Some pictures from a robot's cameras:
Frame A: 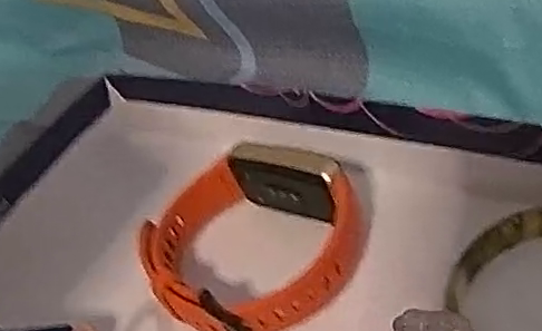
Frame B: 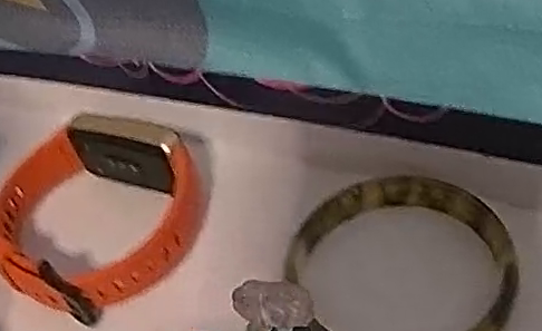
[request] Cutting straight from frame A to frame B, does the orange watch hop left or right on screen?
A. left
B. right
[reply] A
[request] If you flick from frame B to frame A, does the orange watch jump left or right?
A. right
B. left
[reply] A
